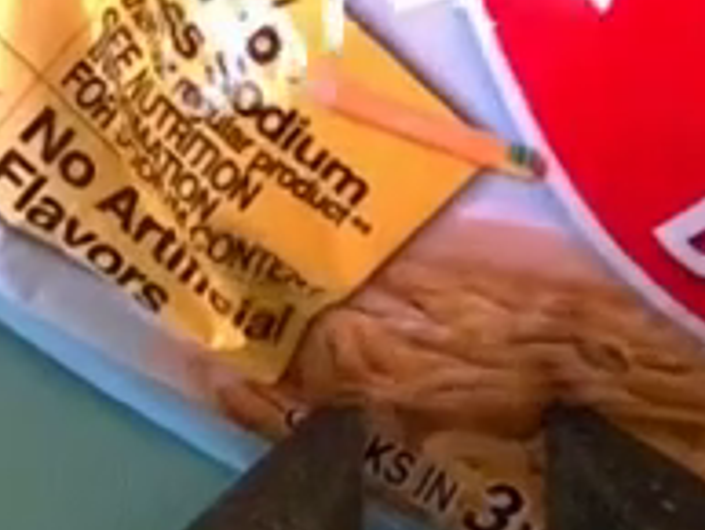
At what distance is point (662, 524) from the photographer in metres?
0.08

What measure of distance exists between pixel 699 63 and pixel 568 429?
34 millimetres

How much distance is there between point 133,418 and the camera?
0.336 ft

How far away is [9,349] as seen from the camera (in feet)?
0.33

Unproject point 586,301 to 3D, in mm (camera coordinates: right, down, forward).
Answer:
(18, 3, 90)

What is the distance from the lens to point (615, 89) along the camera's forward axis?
81 mm

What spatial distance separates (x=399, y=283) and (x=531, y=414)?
1.8 cm

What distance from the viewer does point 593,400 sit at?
97 millimetres

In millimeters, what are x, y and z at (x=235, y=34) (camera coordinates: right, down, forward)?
(-8, -17, 85)

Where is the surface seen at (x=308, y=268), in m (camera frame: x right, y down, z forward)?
(-0.003, 0.000, 0.091)

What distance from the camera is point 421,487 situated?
10.1 cm

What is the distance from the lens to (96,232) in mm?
93

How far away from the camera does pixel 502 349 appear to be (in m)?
0.09

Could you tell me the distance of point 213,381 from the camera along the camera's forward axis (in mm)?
98
